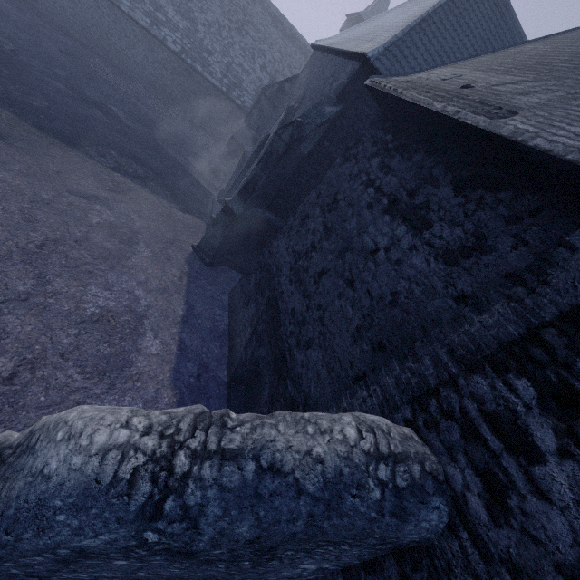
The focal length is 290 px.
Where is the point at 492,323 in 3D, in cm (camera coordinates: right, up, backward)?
(166, -27, -238)

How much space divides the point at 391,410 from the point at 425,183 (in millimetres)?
3578

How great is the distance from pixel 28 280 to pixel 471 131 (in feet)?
27.9

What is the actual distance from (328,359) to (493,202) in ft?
10.3

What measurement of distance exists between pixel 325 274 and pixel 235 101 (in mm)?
19611

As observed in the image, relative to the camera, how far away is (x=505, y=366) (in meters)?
2.19

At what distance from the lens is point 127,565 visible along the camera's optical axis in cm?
199

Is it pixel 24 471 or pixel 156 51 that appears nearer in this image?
pixel 24 471

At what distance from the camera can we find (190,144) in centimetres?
1733

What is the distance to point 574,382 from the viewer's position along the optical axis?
6.09ft

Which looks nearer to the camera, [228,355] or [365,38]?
[228,355]

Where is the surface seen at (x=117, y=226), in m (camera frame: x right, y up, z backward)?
(-5.18, 1.92, -8.70)

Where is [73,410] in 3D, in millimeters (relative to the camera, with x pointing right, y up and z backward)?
(-1627, -904, -2184)

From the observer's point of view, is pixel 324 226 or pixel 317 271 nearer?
pixel 317 271

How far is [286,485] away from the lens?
1.92 meters

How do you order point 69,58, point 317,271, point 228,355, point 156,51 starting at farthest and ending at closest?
point 156,51 → point 69,58 → point 228,355 → point 317,271

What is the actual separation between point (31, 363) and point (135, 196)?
7.05 meters

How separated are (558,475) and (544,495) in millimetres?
150

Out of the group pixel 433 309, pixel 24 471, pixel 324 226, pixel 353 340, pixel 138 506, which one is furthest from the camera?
pixel 324 226

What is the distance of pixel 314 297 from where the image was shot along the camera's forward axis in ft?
18.9

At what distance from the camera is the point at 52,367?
5.21m

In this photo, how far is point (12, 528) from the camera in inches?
66.8

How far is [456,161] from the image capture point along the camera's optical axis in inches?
168
